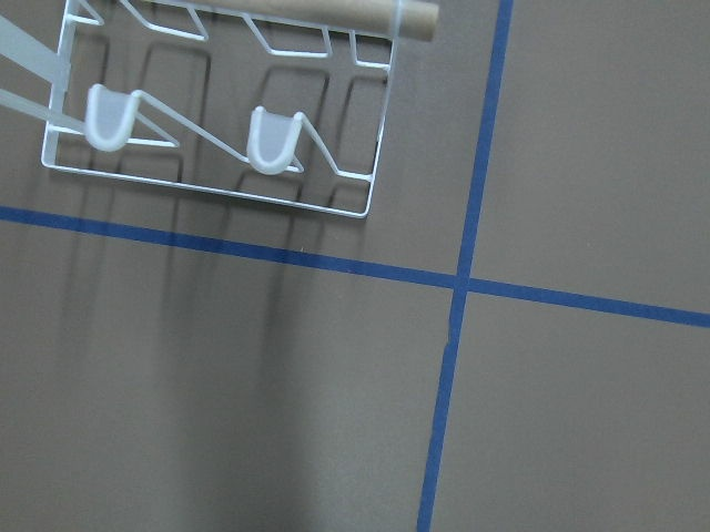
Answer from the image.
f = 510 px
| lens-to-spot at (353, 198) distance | 36.4 cm. |
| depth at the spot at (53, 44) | 36.0 cm. |
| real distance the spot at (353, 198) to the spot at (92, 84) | 20.1 cm. |
